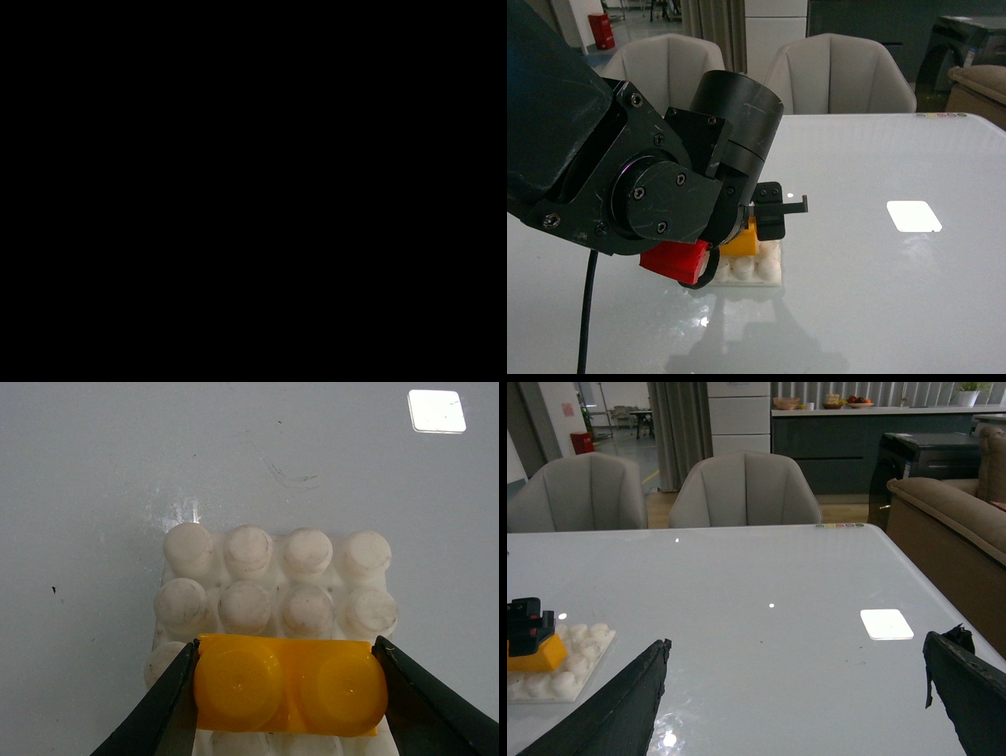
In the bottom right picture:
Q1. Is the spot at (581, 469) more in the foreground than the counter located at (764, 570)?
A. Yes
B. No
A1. B

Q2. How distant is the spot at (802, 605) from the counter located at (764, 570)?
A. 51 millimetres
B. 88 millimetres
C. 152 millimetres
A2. C

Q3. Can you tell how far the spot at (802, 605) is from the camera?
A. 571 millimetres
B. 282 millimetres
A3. A

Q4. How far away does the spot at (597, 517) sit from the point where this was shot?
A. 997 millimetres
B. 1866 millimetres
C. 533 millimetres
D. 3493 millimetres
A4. A

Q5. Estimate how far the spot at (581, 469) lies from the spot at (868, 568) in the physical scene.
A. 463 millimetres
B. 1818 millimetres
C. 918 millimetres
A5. C

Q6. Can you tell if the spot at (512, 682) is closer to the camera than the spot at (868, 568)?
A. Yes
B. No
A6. A

